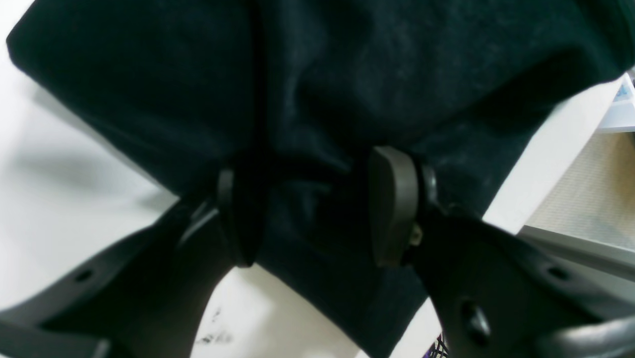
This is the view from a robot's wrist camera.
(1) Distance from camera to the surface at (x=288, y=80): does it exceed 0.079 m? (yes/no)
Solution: yes
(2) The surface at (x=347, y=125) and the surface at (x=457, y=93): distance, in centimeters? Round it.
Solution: 5 cm
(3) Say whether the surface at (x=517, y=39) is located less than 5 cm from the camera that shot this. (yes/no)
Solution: no
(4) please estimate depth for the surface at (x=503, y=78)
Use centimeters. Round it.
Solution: 12 cm
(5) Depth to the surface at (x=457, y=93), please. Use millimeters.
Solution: 118 mm
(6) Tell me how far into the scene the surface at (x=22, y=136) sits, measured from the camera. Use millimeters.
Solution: 110 mm
